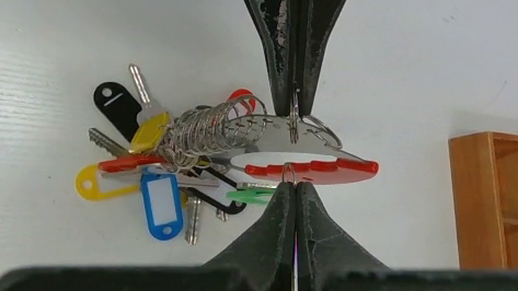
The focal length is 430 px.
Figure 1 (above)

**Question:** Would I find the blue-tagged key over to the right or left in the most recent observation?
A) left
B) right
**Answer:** A

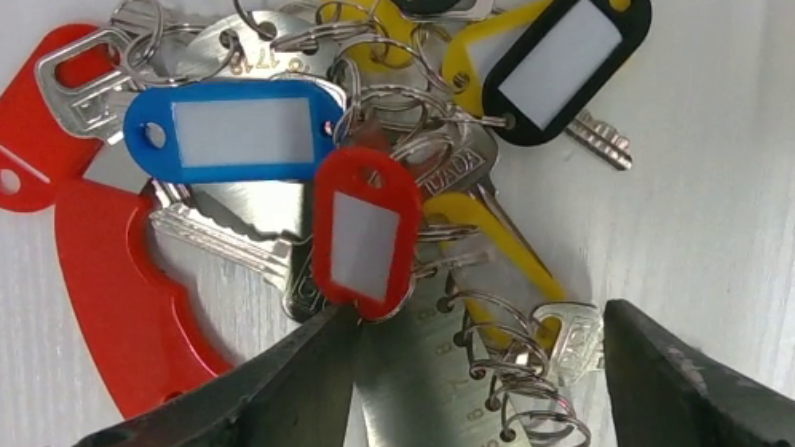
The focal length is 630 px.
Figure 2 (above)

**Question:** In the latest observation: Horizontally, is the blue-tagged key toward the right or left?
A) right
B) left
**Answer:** B

